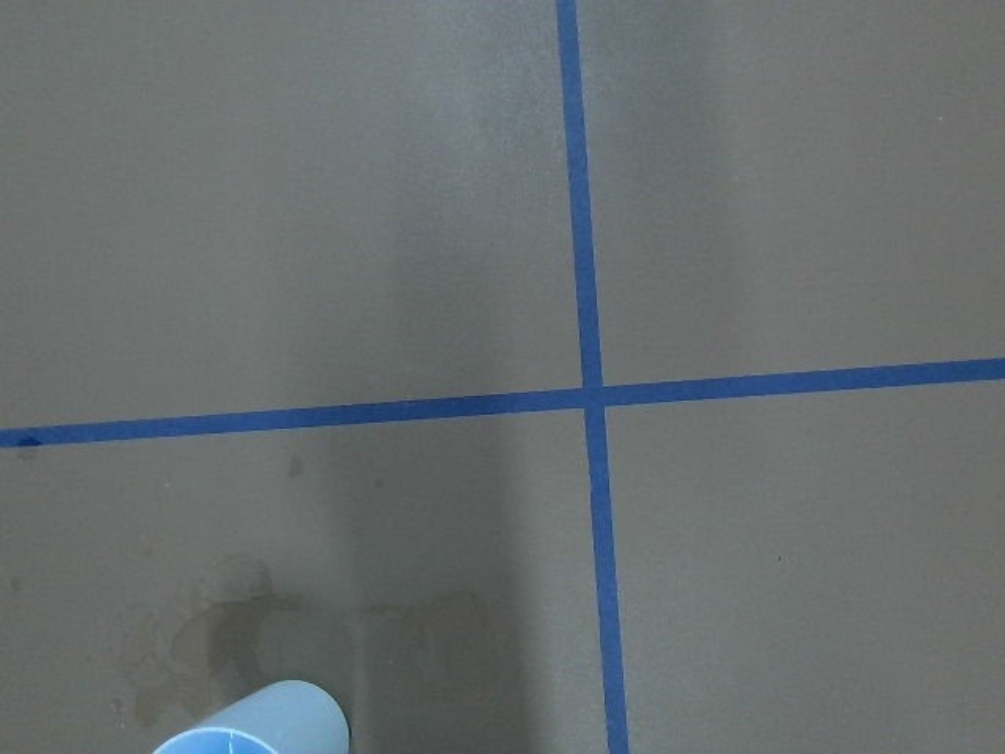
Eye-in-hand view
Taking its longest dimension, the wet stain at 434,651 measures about 69 mm.
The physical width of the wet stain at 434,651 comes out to 49 mm.
